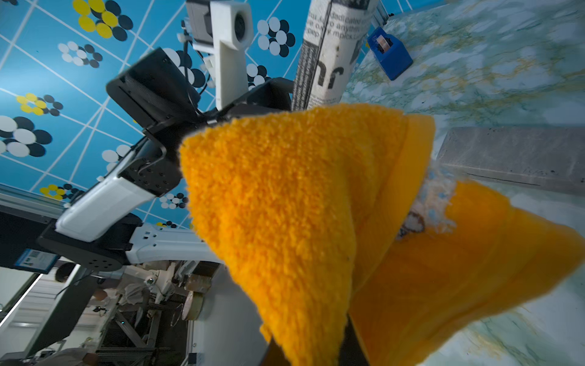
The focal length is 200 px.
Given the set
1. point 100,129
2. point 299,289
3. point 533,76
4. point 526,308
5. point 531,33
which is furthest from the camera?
point 100,129

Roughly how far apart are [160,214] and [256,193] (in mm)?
826

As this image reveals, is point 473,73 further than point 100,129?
No

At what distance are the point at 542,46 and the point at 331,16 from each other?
419 millimetres

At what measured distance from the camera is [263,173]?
58 millimetres

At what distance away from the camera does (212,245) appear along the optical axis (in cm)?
6.1

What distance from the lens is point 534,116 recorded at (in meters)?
0.288

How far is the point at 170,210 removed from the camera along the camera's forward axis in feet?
2.357

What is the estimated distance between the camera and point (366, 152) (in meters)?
0.066

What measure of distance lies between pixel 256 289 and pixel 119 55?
0.735 metres

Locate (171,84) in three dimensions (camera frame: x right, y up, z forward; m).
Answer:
(-0.143, 0.095, 0.220)

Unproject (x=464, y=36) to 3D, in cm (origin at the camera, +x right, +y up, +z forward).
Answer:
(34.4, 28.7, 43.9)

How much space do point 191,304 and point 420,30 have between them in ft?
3.753

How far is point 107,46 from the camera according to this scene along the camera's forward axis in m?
0.512

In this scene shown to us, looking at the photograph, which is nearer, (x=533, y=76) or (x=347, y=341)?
(x=347, y=341)

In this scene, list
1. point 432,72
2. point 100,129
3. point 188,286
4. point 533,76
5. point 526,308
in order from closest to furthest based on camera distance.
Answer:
point 526,308 → point 533,76 → point 432,72 → point 100,129 → point 188,286

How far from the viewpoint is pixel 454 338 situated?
0.255m

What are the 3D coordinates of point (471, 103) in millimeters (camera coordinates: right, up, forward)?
(298, 125, 363)

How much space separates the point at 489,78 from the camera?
0.358m

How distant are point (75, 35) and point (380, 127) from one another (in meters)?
0.770

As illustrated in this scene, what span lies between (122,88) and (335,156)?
9.91 inches

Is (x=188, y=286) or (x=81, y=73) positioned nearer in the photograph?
(x=81, y=73)

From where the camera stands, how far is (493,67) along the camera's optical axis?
1.189 feet
